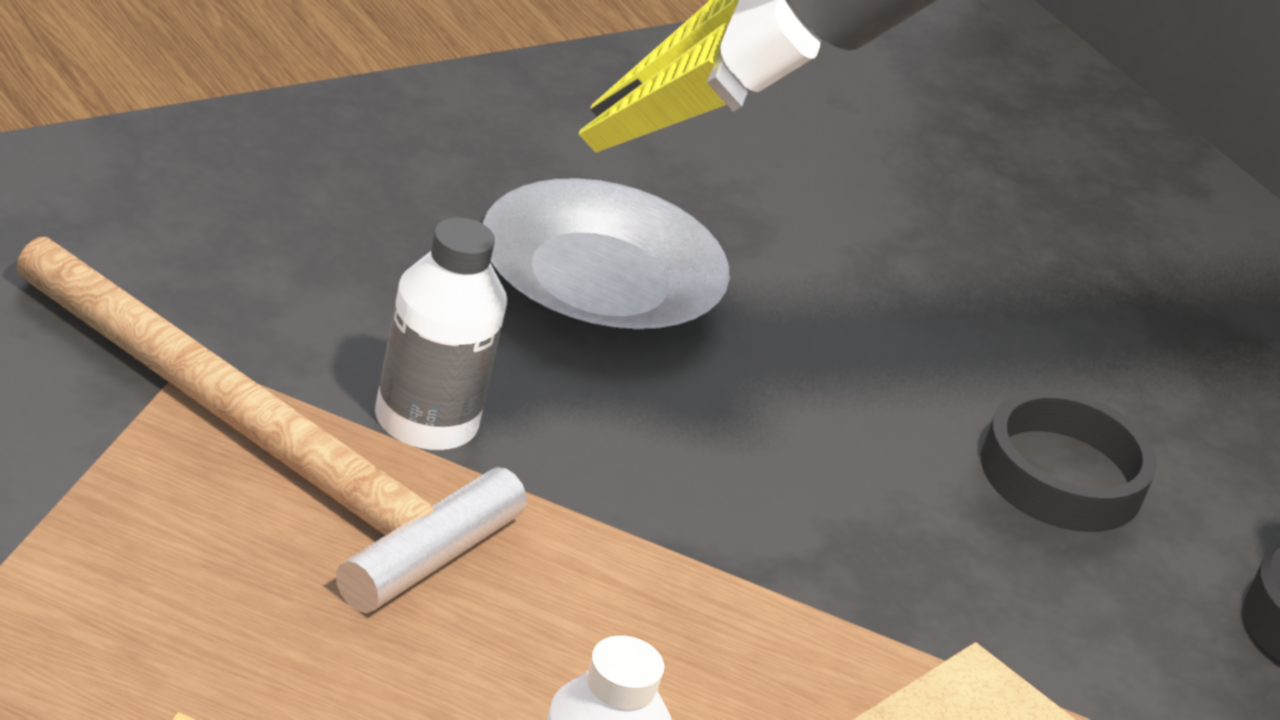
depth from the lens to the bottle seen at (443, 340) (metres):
1.37
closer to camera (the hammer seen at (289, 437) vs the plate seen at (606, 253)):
hammer
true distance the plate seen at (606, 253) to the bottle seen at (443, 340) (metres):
0.23
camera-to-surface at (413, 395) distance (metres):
1.40
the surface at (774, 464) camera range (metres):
1.47
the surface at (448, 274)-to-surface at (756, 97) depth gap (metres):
0.40
